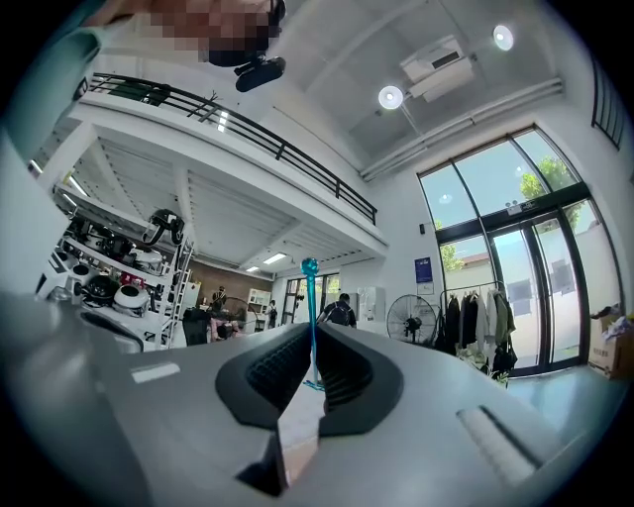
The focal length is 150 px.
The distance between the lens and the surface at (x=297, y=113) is 2.63 meters.
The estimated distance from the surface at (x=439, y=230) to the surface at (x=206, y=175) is 3.82 meters.
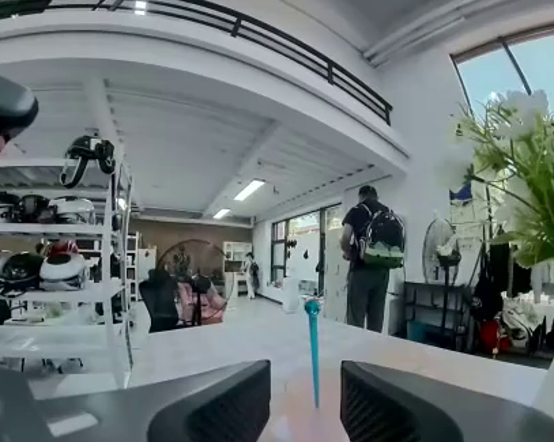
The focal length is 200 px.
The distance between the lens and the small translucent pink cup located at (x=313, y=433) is 0.17 meters.
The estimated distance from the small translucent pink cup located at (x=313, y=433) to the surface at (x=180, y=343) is 0.46 meters.
